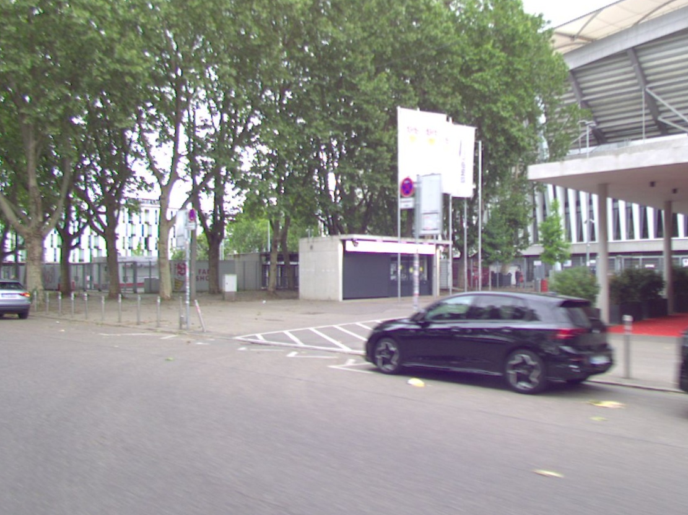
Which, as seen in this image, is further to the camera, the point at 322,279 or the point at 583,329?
the point at 322,279

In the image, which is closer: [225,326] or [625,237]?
[225,326]

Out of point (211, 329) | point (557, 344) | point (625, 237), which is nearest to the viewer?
point (557, 344)

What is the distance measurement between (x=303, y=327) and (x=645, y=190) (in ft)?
38.8

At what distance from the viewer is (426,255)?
1557 inches

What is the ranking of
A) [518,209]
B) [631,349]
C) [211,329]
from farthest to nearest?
1. [518,209]
2. [211,329]
3. [631,349]

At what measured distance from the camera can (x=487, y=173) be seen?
155ft

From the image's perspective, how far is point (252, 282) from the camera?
54470 mm

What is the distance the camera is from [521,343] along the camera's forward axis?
866 cm

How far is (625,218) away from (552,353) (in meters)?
61.0

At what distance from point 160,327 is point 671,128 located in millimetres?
71664

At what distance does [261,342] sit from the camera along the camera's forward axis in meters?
16.7

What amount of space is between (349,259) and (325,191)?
5807mm

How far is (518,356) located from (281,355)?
20.8ft

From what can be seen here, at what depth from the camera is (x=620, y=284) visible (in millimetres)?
18610

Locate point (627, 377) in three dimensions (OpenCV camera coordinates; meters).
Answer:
(4.61, 1.91, 9.76)

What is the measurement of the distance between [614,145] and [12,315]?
67.7m

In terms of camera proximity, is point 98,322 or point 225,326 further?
point 98,322

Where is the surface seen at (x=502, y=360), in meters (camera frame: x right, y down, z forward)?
(2.30, 1.46, 8.79)

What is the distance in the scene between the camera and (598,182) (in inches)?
692

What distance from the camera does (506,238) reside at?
4441cm

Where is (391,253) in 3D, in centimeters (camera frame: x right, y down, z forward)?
(287, -21, 3683)

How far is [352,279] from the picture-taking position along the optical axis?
35.0m
